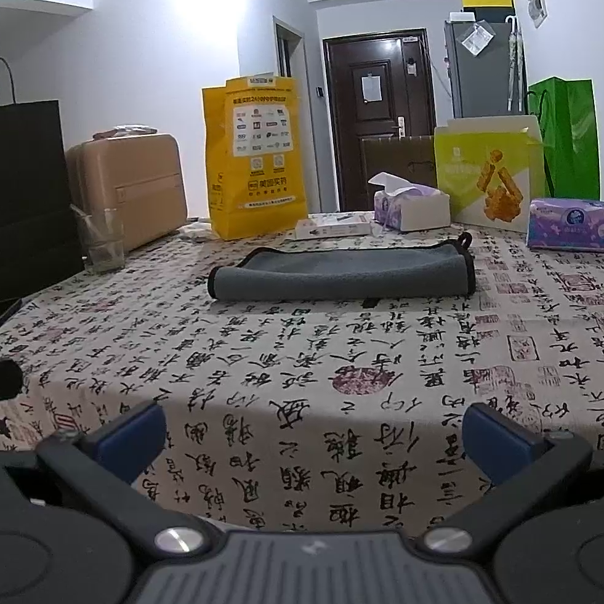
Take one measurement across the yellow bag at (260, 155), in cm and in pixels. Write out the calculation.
Actual size ≈ 19.4 cm
Endpoints: (205, 160), (301, 152)
Size in the image = √((301 − 205)² + (160 − 152)²) = 96 px
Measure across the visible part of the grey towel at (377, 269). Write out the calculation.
Actual size ≈ 29.0 cm
Endpoints: (208, 282), (473, 263)
Size in the image = √((473 − 208)² + (282 − 263)²) = 266 px
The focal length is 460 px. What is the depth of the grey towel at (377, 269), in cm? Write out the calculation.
Depth = focal length × actual size / size in the image = 460 × 29.0 / 266 = 50.2 cm
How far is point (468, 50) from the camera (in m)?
2.882
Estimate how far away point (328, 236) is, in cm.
79.3
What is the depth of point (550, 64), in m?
2.032
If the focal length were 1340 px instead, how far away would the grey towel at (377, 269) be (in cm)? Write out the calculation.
Depth = focal length × actual size / size in the image = 1340 × 29.0 / 266 = 146.1 cm
